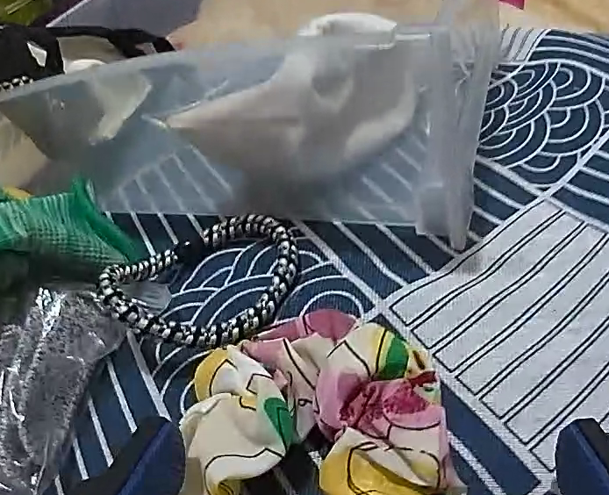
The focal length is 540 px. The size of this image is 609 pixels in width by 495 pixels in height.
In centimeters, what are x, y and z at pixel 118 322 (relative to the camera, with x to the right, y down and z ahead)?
(-6.4, 2.5, 17.8)

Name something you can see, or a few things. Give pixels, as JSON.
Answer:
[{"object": "floral scrunchie", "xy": [322, 478]}]

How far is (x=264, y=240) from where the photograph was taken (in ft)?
0.66

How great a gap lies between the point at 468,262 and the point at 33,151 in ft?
0.63

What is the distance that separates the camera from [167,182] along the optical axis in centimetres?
21.4

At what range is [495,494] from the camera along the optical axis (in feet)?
0.38

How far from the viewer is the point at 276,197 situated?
0.20m

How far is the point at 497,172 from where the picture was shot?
19.7 cm

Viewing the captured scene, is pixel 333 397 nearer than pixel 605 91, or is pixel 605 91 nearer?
pixel 333 397

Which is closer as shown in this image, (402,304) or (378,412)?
(378,412)

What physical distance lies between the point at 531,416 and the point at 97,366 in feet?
0.46

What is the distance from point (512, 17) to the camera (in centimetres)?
58.6

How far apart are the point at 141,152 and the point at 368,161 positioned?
9.1 cm

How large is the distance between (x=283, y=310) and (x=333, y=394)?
0.186 feet

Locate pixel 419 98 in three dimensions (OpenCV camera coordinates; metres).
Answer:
(0.031, -0.041, 0.144)

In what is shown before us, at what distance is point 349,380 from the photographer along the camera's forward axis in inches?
4.83

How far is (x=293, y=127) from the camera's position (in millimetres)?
171

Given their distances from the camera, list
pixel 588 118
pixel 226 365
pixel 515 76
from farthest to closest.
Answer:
pixel 515 76
pixel 588 118
pixel 226 365
